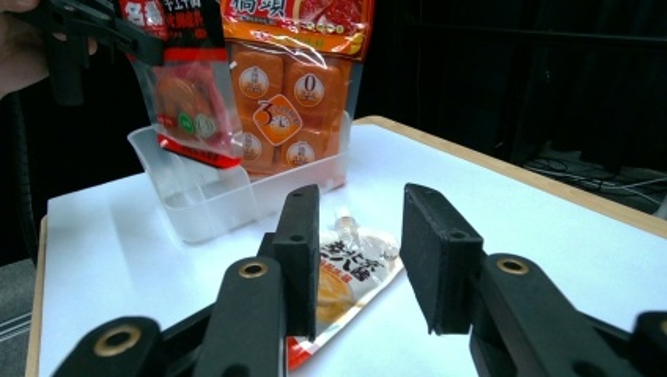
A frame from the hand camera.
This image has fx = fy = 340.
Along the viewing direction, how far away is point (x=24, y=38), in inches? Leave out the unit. 12.0
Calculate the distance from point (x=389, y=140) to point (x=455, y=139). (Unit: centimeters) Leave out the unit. 124.3
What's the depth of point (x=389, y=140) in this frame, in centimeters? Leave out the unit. 56.8
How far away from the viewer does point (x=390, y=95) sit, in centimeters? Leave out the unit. 149.9
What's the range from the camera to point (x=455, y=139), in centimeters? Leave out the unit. 168.9
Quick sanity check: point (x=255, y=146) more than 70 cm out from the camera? no
